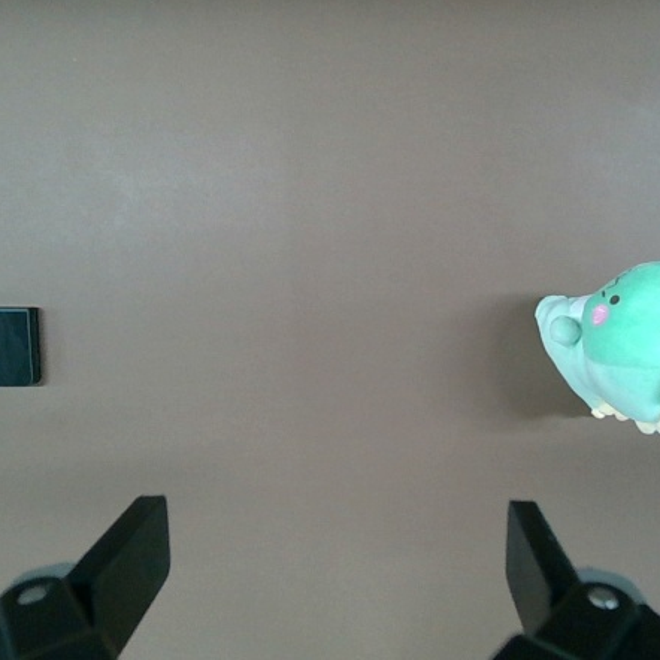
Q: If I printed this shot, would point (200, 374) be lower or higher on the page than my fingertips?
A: higher
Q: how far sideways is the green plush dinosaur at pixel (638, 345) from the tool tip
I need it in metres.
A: right by 0.204
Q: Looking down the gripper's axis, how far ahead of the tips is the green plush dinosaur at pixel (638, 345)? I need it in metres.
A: 0.264
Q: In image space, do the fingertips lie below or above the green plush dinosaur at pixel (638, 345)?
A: below
